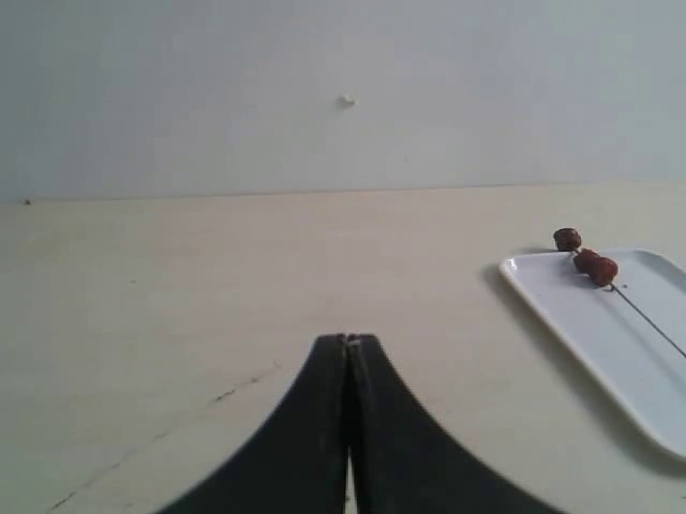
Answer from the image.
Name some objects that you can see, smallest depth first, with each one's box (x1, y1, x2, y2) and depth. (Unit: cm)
white tray: [499, 248, 686, 459], 42.4 cm
red skewer: [554, 228, 686, 359], 58.4 cm

